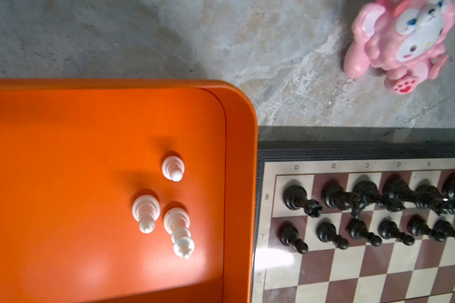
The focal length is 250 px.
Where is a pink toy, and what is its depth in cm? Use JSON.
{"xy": [401, 26], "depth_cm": 14.8}
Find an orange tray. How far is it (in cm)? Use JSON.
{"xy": [1, 173], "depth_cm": 15.5}
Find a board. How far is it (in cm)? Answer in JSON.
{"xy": [396, 296], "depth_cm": 24.2}
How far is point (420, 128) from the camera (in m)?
0.215
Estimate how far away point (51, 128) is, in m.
0.154
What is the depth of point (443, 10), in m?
0.144
